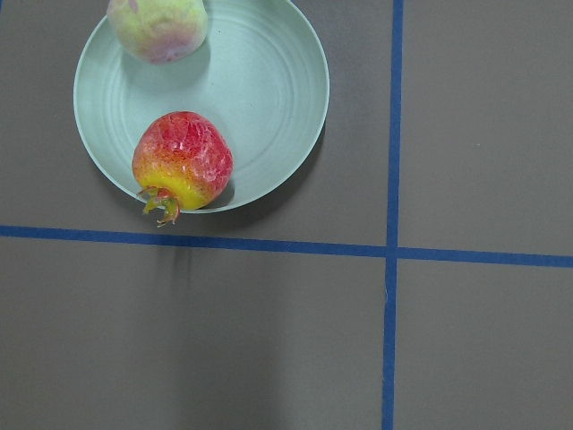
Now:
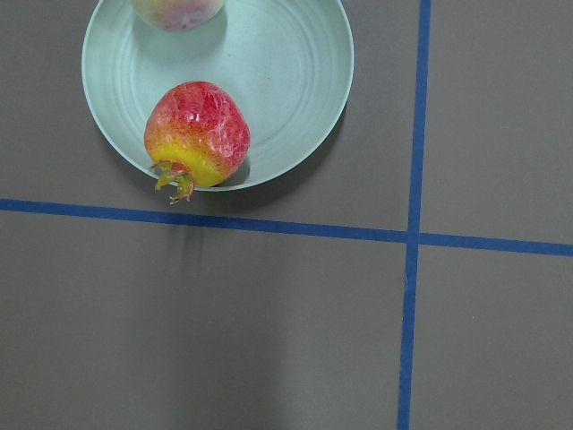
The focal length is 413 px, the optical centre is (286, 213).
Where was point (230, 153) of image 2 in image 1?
[213, 178]
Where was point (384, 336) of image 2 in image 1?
[367, 348]
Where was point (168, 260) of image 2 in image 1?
[159, 280]
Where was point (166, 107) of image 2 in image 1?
[151, 136]
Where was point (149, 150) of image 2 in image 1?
[137, 177]
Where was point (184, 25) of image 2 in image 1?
[169, 58]
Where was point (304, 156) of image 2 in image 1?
[285, 177]
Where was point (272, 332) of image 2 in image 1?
[259, 347]
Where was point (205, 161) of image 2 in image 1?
[189, 186]
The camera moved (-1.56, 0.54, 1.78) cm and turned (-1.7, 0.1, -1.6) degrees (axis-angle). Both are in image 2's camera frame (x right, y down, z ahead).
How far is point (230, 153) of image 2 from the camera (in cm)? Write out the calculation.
Same point in image 1: (213, 178)
Lens distortion: small
With the camera's turn undone = (213, 178) rotated by (1.7, -0.1, 1.6) degrees = (213, 164)
Disparity in x = 213 - 230 = -17 px
Pixels from centre = 213 - 286 = -73 px
Depth = (focal length * move right - pixels from centre * move ahead) / disparity = (413 * (-1.56) - (-73) * 1.78) / (-17) = (-644.28 - (-129.94)) / (-17) = -514.34 / (-17) = 30.3 cm
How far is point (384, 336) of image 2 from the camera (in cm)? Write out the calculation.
Same point in image 1: (367, 348)
Lens distortion: small
With the camera's turn undone = (367, 348) rotated by (1.7, -0.1, 1.6) degrees = (362, 337)
Disparity in x = 362 - 384 = -22 px
Pixels from centre = 362 - 286 = 76 px
Depth = (focal length * move right - pixels from centre * move ahead) / disparity = (413 * (-1.56) - 76 * 1.78) / (-22) = (-644.28 - 135.28) / (-22) = -779.56 / (-22) = 35.4 cm
